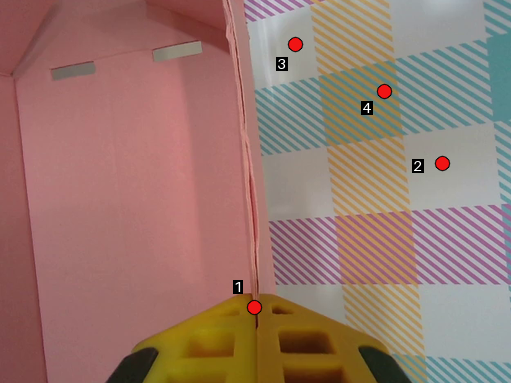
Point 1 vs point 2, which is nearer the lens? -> Point 1
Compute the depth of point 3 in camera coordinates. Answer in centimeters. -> Roughly 39.7 cm
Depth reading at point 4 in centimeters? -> Roughly 36.8 cm
